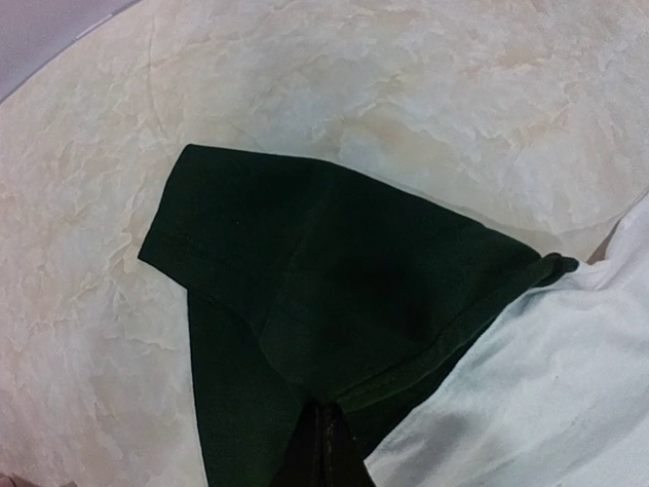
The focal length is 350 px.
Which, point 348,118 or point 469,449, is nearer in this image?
point 469,449

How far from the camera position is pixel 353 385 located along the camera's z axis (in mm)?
161

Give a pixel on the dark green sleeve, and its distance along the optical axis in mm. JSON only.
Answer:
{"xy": [335, 294], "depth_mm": 175}

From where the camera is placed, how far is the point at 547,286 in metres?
0.15

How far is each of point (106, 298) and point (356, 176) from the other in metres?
0.17

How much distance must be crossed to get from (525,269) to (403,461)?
4.64 inches

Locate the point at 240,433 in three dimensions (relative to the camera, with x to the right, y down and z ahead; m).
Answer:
(-0.047, 0.107, 0.174)

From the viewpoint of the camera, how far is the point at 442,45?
0.625 feet

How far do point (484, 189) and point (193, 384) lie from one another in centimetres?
19.7

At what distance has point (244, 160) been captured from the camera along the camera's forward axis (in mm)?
193

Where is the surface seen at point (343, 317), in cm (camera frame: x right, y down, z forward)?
(0.9, 3.7, 17.2)

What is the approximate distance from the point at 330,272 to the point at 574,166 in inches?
6.39

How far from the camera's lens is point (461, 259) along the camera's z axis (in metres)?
0.16

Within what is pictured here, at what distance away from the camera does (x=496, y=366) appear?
6.03 inches

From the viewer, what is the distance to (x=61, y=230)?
0.20m

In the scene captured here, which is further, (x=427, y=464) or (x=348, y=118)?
(x=348, y=118)

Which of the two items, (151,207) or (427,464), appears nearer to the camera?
(427,464)

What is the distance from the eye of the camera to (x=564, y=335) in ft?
0.49
